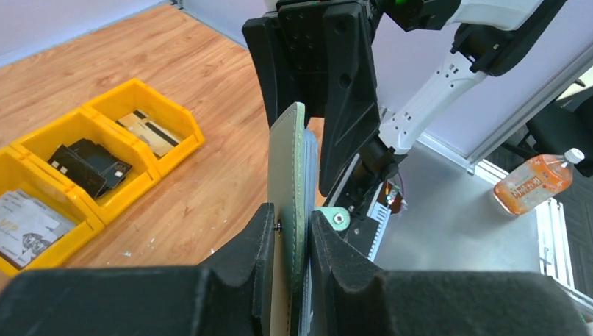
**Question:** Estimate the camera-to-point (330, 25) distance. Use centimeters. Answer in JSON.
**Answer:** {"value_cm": 19.6}

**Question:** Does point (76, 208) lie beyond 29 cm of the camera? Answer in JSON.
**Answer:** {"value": true}

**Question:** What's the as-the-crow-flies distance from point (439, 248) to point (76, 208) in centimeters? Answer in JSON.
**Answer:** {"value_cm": 68.3}

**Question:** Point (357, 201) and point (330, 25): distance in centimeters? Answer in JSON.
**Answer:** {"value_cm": 53.1}

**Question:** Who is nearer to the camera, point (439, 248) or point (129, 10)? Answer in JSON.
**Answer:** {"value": "point (439, 248)"}

